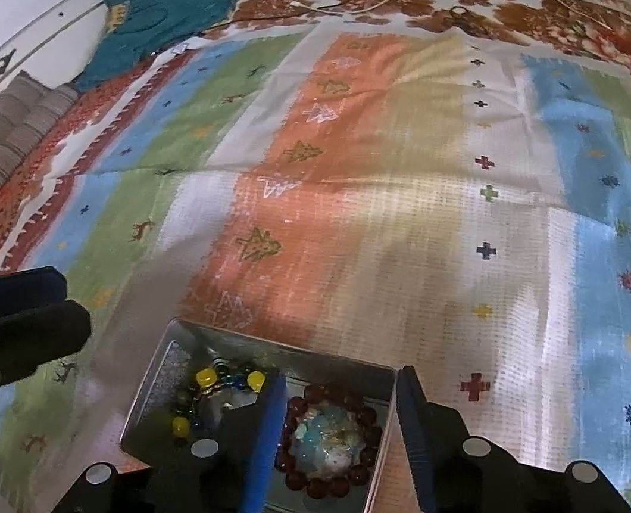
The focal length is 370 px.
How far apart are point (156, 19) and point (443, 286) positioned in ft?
2.939

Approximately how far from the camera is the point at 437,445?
0.074 metres

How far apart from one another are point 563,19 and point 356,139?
0.626 meters

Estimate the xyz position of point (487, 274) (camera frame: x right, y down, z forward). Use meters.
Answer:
(0.132, 0.012, 0.260)

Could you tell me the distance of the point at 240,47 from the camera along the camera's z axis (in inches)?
23.62

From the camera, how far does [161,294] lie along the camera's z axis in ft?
0.965

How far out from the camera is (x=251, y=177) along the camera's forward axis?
34.6 cm

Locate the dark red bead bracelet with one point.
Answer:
(330, 441)

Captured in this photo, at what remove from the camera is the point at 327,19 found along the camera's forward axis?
61.6 centimetres

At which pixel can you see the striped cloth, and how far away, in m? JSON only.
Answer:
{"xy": [466, 200], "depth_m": 0.297}

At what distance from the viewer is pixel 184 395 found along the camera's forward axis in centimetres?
22.2

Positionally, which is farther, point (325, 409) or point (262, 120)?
point (262, 120)

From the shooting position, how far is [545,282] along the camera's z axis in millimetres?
243

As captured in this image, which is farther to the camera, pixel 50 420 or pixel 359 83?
pixel 359 83

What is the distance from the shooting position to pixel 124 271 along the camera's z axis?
0.322m

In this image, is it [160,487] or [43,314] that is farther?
[43,314]

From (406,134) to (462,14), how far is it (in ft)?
1.491

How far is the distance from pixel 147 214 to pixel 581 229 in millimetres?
423

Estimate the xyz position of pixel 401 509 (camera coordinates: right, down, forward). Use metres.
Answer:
(0.048, 0.148, 0.174)
